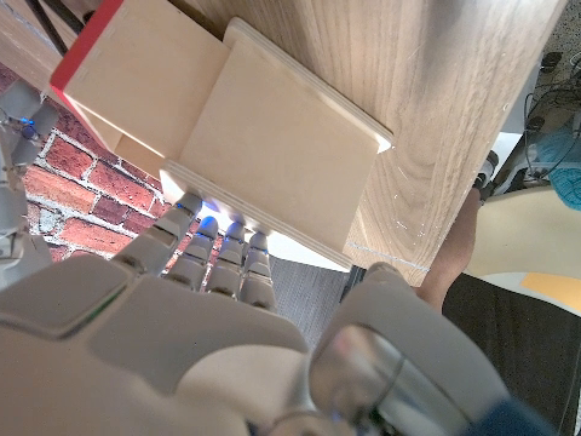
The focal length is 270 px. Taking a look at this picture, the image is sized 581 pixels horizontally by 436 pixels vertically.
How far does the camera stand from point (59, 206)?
22.39 inches

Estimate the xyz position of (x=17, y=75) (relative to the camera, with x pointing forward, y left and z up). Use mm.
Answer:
(468, 521, 251)

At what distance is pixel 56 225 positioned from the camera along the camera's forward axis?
1.870 ft

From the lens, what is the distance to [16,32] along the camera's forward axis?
32.1cm

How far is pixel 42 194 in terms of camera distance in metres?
0.533

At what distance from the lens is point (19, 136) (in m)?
0.169

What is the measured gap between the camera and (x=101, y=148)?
0.630m

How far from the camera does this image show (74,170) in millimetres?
583

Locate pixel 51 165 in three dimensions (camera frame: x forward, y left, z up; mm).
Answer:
(539, 523, 107)

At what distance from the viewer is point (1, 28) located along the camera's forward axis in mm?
326

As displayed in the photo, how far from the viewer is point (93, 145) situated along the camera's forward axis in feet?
2.007
